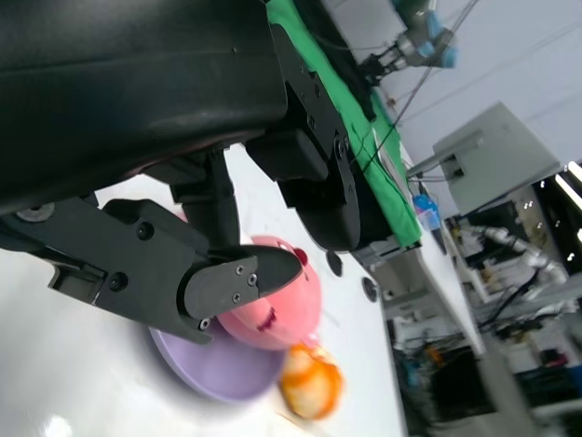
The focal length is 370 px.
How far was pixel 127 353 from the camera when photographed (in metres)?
0.28

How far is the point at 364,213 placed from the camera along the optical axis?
1.02m

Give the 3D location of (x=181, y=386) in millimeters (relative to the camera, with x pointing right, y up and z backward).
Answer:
(-92, -141, -309)

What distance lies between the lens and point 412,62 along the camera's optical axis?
1275mm

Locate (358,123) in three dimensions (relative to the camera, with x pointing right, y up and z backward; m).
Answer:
(0.178, 0.253, -0.980)

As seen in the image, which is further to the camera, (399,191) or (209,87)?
(399,191)

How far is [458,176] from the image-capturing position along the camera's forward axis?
4.708 ft

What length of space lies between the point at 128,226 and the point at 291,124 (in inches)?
2.31

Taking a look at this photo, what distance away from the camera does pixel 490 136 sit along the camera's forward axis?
1418 mm

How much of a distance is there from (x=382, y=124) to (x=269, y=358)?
112.5cm

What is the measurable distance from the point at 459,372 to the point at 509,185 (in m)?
1.57

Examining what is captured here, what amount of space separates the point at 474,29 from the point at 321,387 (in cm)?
192.2

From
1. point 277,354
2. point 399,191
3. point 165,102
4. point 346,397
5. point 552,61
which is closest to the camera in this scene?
point 165,102

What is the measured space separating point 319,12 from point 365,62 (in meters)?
0.27

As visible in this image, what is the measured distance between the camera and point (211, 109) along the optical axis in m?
0.07

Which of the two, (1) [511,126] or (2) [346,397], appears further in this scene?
(1) [511,126]

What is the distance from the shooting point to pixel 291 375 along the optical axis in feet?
1.33

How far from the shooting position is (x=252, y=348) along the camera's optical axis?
1.287 feet

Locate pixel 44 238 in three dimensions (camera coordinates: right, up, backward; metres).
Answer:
(-0.049, -0.004, -0.073)

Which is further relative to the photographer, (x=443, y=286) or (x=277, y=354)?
(x=443, y=286)

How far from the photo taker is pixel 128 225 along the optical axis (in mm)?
89

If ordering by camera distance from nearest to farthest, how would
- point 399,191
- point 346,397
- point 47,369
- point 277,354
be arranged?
point 47,369 < point 277,354 < point 346,397 < point 399,191

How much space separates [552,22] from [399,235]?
1.44 metres
